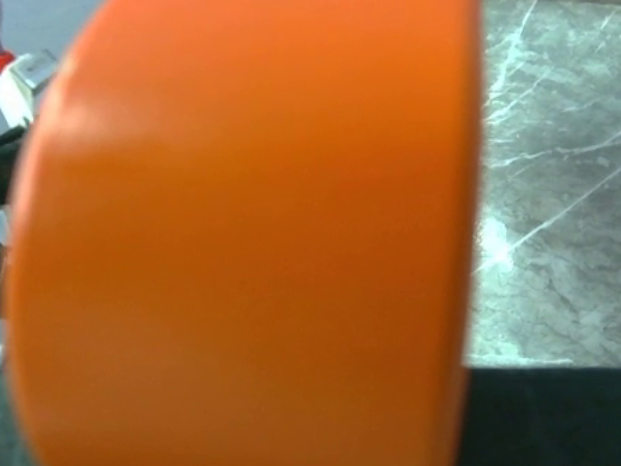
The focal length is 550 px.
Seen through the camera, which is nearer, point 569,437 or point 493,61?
point 569,437

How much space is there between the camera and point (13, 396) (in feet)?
0.118

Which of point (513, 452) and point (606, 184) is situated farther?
point (606, 184)

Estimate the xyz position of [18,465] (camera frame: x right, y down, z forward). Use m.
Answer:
(-0.016, 0.013, 0.032)

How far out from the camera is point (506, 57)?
16.61 inches

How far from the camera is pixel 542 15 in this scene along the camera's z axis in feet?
1.361

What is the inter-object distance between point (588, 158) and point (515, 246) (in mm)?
78

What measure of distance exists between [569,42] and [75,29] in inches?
28.35

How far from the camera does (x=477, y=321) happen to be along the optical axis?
0.365 m

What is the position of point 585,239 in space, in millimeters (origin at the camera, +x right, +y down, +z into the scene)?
(178, 5, 339)

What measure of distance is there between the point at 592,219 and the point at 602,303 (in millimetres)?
56

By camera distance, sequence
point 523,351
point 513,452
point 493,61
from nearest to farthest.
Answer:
point 513,452 < point 523,351 < point 493,61

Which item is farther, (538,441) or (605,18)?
(605,18)

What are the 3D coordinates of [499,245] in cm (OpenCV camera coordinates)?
(13.3, 0.9, 37.3)

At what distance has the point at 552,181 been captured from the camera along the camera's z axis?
0.365 meters

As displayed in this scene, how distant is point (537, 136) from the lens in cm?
38.4

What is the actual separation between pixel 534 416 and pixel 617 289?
336 millimetres

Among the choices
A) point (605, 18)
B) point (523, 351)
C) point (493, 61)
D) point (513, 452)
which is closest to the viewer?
point (513, 452)

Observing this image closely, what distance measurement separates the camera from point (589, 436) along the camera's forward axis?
0.030 m

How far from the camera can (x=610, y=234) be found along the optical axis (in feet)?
1.084

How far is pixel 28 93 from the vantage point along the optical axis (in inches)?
19.13

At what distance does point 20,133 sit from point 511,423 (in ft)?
1.771

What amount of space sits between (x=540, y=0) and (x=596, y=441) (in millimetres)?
472
